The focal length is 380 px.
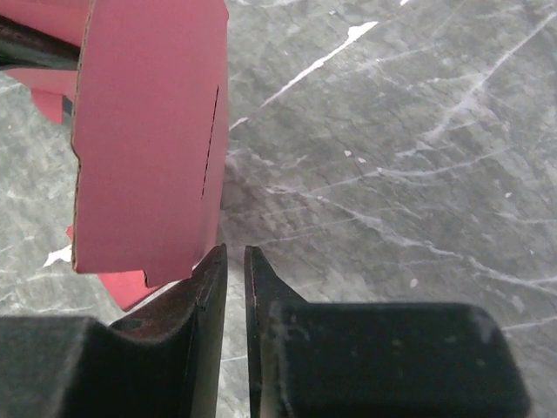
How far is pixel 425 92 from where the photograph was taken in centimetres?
25.6

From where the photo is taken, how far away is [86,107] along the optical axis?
8.1 cm

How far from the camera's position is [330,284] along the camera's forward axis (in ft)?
0.813

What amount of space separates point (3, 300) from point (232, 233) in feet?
0.732

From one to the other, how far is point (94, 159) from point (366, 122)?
209mm

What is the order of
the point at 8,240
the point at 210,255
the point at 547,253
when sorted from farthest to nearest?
the point at 8,240 → the point at 547,253 → the point at 210,255

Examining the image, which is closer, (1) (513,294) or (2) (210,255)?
(2) (210,255)

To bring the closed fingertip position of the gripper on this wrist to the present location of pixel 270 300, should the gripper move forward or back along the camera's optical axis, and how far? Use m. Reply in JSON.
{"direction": "back", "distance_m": 0.063}

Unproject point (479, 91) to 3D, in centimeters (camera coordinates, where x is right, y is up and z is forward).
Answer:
(12.7, 7.5, 24.7)

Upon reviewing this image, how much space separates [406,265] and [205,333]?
0.179 metres

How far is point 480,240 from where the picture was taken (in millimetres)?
231

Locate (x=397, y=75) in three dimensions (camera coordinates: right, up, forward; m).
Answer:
(0.080, 0.091, 0.262)

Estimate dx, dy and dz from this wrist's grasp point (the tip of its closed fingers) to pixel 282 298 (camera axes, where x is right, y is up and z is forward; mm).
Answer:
(17, -3, -59)

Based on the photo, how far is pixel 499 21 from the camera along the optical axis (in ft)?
0.827

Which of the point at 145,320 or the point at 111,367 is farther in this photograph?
the point at 145,320

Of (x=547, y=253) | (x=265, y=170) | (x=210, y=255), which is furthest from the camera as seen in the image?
(x=265, y=170)

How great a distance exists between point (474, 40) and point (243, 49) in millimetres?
163

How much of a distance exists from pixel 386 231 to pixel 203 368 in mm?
185

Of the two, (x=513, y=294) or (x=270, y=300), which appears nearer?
(x=270, y=300)

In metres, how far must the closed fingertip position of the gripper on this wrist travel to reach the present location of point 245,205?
0.126

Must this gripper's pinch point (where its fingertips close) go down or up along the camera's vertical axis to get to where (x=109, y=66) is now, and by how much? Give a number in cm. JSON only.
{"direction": "up", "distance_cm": 5.0}

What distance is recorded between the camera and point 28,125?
0.344 meters

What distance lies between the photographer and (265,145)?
0.277 metres

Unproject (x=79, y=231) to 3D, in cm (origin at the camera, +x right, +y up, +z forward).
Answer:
(-5.0, -0.6, 9.0)

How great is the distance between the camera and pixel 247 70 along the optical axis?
0.293 metres

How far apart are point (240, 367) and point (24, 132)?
29.7 centimetres

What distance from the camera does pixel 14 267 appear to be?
0.317 meters
